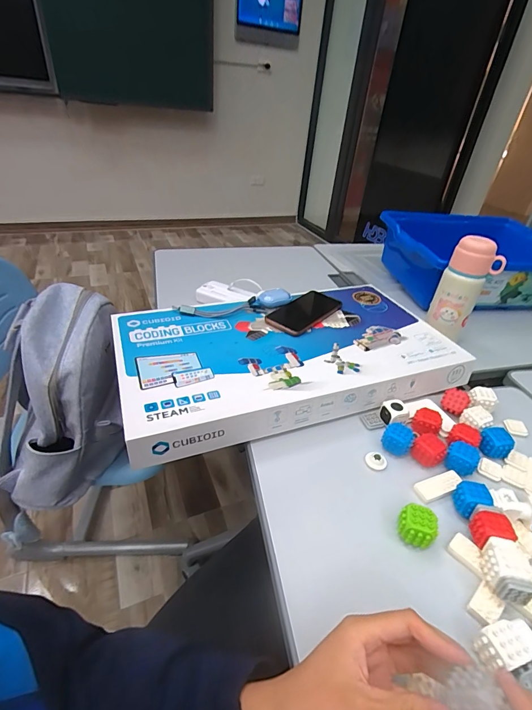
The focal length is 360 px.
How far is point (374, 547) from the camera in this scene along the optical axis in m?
0.403

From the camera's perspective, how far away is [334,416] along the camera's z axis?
53.1cm

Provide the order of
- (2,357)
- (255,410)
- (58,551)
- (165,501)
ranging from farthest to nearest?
(165,501), (58,551), (2,357), (255,410)

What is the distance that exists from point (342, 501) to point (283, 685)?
0.671ft

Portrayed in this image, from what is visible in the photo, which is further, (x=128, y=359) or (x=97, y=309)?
(x=97, y=309)

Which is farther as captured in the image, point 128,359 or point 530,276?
point 530,276

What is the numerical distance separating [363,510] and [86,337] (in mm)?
482

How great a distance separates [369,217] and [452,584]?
2.344m

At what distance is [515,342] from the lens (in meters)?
0.794

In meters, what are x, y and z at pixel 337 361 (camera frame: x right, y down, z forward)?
(0.114, 0.010, 0.572)

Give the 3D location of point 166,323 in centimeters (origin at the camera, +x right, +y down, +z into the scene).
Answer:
(-17.1, -5.5, 62.0)

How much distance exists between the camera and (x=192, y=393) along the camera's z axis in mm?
484

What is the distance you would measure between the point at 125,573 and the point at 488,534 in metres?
0.880

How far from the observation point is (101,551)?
0.930 m

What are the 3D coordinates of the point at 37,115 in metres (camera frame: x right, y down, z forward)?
(-1.220, -1.277, 1.921)

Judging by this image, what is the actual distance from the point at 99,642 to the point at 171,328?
41.4 centimetres

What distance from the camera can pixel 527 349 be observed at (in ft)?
2.567

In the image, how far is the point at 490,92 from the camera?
5.785 feet

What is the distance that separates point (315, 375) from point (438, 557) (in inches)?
10.40

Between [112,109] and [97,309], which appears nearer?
[97,309]

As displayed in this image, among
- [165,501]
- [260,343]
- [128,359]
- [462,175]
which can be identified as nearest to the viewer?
[128,359]

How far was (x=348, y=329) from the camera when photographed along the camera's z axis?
658 mm

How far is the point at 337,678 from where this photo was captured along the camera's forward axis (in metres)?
0.250
